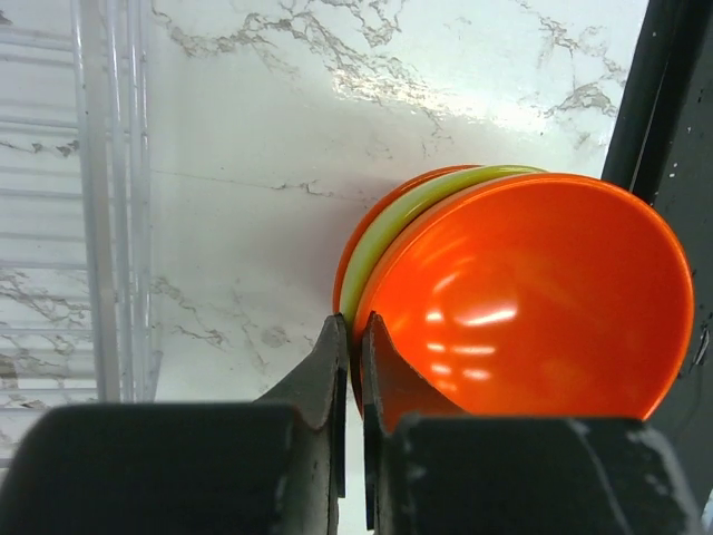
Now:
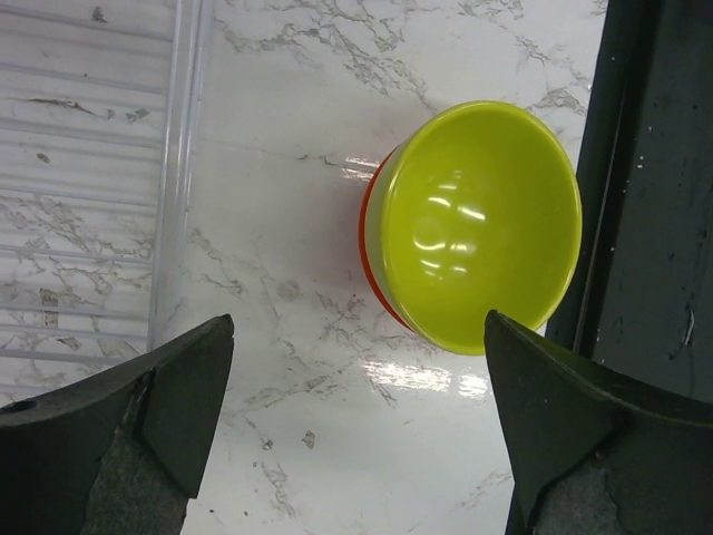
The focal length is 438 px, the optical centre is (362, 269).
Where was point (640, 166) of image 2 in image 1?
[672, 175]
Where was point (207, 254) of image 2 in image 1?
[178, 304]
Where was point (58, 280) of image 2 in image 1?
[9, 343]
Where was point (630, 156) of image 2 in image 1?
[662, 163]
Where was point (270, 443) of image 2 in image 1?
hidden
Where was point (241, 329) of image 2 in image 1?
[223, 381]
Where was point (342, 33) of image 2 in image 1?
[321, 24]
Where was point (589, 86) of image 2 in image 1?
[625, 78]
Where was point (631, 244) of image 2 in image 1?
hidden
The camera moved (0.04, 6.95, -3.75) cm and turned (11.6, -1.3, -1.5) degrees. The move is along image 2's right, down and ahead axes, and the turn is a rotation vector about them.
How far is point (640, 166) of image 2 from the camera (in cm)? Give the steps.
Match in image 1: (672, 175)
Lens distortion: small
Corrected for the turn = (672, 175) rotated by (-11.6, 1.3, 1.5) degrees = (682, 272)
Parallax in y = 272 - 166 = 106 px
Pixels from centre = 272 - 269 = 3 px
Depth = (focal length · move down - pixels from centre · move ahead) / parallax = (438 · 6.95 - 3 · (-3.75)) / 106 = (3044.1 - (-11.25)) / 106 = 3055.35 / 106 = 28.8 cm
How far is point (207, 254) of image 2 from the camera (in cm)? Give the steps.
Match in image 1: (178, 304)
Lens distortion: small
Corrected for the turn = (178, 304) rotated by (-11.6, 1.3, 1.5) degrees = (181, 390)
Parallax in y = 390 - 254 = 136 px
Pixels from centre = 390 - 269 = 121 px
Depth = (focal length · move down - pixels from centre · move ahead) / parallax = (438 · 6.95 - 121 · (-3.75)) / 136 = (3044.1 - (-453.75)) / 136 = 3497.85 / 136 = 25.7 cm
